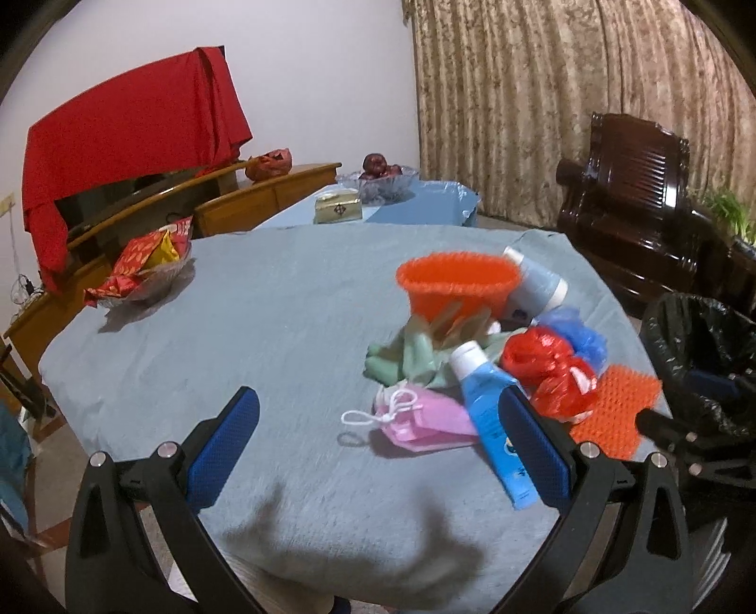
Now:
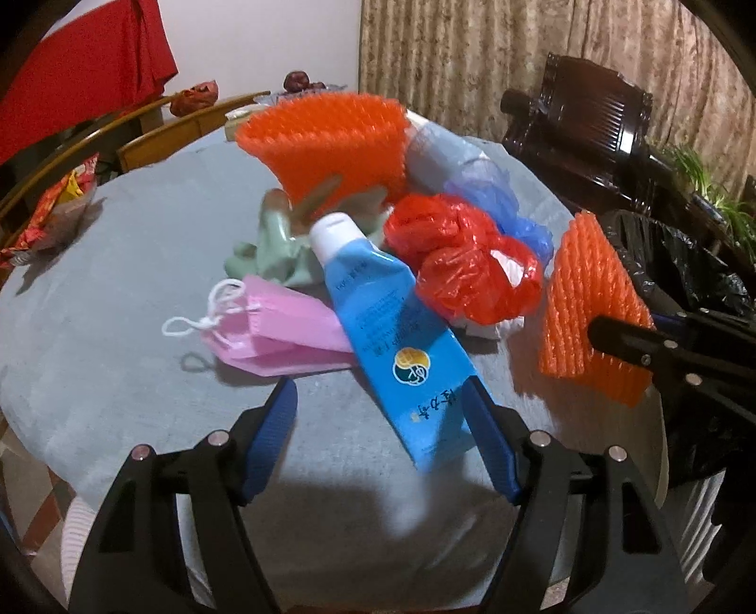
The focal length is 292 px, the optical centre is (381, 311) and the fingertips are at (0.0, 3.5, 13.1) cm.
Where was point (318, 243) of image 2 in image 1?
[458, 363]
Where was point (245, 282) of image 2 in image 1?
[415, 392]
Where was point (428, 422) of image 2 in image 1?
[524, 477]
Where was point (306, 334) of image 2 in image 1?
[449, 424]
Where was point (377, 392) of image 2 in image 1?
[493, 461]
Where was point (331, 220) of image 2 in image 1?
[466, 348]
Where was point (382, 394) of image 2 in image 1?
[496, 462]
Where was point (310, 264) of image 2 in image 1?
[445, 373]
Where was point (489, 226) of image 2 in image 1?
[568, 350]
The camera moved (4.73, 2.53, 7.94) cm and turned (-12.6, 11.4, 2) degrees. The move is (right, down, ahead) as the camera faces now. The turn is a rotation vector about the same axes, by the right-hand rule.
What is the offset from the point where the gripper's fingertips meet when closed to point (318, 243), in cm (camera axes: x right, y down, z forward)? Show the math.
Match in image 1: (458, 363)
Lens distortion: small
With the camera's turn undone = (458, 363) rotated by (12.6, -11.4, -2) degrees = (398, 296)
Parallax in x = 398 - 318 = 80 px
Pixels from centre = 398 - 381 = 17 px
Depth = (focal length · move right - pixels from centre · move ahead) / parallax = (292 · 4.73 - 17 · 7.94) / 80 = (1381.16 - 134.98) / 80 = 1246.18 / 80 = 15.6 cm
Right of the camera ≈ -3.5 cm
Down from the camera ≈ -3.8 cm
From the fingertips = (right, down, depth) - fingertips = (-3.5, -3.8, 15.6) - (0.0, 3.5, 13.1) = (-3.5, -7.3, 2.5) cm
Between the fingers? no
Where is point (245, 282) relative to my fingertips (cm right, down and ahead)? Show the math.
Match in image 1: (415, 392)
Lens distortion: too large to triangulate
Estimated depth ≈ 13.6 cm
Right of the camera ≈ -6.9 cm
Down from the camera ≈ -1.4 cm
From the fingertips = (right, down, depth) - fingertips = (-6.9, -1.4, 13.6) - (0.0, 3.5, 13.1) = (-6.9, -4.9, 0.5) cm
Between the fingers? no
